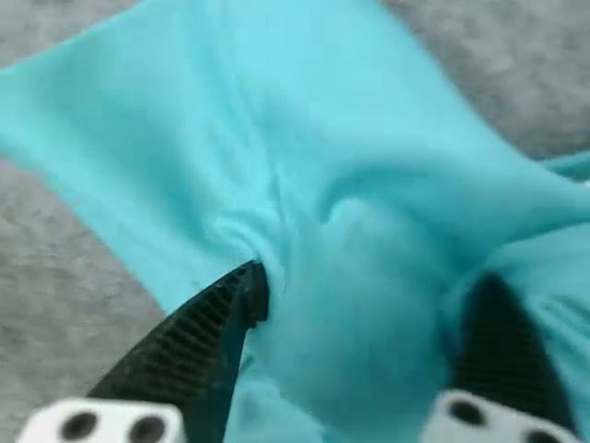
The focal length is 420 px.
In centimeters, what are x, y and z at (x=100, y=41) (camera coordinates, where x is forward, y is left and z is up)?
(12.2, 5.5, 5.1)

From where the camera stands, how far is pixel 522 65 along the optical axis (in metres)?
0.119

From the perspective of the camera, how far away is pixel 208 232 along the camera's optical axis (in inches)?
5.11

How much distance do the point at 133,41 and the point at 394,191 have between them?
8.6 centimetres

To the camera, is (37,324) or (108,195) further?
(37,324)

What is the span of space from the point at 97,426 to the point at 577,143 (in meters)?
0.141

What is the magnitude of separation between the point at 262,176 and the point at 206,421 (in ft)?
0.221

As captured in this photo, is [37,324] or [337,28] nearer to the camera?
[337,28]

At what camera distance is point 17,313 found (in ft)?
0.516

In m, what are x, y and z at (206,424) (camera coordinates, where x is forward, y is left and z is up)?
(0.085, 0.017, -0.042)

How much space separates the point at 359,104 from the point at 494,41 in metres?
0.044

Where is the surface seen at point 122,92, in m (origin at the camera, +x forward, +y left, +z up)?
(0.125, 0.050, 0.036)

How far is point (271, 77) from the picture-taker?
0.117m

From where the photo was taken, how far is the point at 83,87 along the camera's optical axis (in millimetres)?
125

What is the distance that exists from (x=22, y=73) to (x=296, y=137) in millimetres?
86

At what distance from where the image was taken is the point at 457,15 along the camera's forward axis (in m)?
0.119

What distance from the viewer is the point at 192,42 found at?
0.394ft

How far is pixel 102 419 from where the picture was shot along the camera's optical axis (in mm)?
72

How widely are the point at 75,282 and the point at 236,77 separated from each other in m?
0.094

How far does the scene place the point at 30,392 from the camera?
6.60 inches

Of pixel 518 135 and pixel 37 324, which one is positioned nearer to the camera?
pixel 518 135
